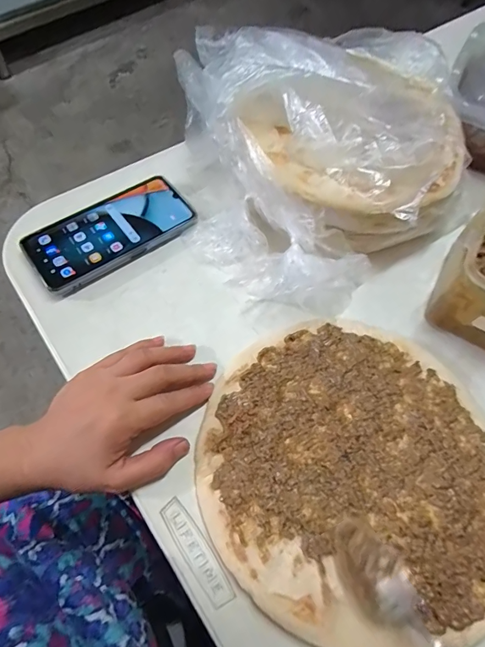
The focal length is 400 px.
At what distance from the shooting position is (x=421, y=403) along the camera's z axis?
34.6 centimetres

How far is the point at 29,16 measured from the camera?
1.478 meters

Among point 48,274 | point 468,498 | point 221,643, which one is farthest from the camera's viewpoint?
point 48,274

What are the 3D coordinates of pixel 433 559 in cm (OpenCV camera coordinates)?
(13.5, 16.7, 28.9)

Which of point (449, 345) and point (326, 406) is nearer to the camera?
point (326, 406)

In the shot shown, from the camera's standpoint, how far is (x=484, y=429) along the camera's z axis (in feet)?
1.111

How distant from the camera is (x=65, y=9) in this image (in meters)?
1.527

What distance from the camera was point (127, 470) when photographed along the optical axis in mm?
289

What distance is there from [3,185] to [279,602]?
1.555 metres

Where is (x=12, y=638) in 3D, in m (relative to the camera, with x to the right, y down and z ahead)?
(-0.120, 0.164, 0.205)

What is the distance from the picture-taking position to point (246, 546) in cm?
28.4

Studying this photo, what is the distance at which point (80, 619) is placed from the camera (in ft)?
0.968

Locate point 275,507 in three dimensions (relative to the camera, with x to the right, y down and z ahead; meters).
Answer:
(0.024, 0.137, 0.299)

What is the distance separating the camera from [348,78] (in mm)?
413

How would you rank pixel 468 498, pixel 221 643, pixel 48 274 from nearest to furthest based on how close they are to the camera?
1. pixel 221 643
2. pixel 468 498
3. pixel 48 274

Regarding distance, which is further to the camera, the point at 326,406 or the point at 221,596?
the point at 326,406

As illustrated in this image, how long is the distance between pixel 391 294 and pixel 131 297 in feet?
0.866

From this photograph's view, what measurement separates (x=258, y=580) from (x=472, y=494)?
0.576 ft

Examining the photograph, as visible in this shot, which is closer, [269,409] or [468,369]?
[269,409]

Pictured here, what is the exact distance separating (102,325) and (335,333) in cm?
21.9

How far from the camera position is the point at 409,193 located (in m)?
0.363

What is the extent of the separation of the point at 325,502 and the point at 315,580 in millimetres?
51

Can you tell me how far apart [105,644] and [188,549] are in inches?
3.73
